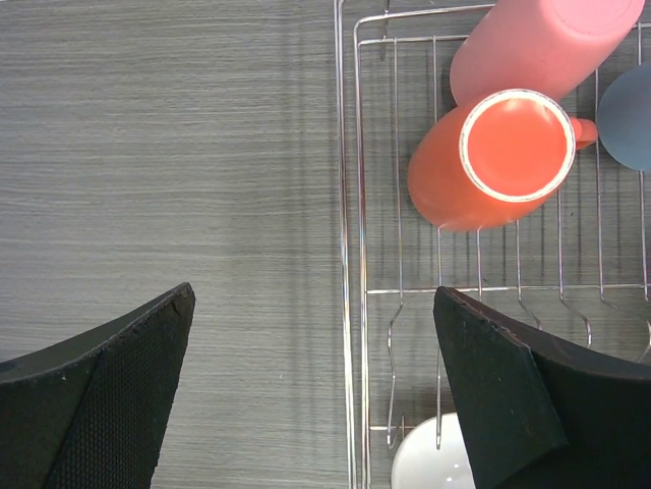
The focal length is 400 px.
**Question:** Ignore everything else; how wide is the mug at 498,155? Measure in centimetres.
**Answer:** 7.0

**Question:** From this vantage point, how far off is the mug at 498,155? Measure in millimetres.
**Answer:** 198

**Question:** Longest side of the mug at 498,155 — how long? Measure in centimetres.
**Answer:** 9.9

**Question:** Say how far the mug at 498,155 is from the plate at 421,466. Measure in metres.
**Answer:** 0.264

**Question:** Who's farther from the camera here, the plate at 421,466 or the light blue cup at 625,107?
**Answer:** plate

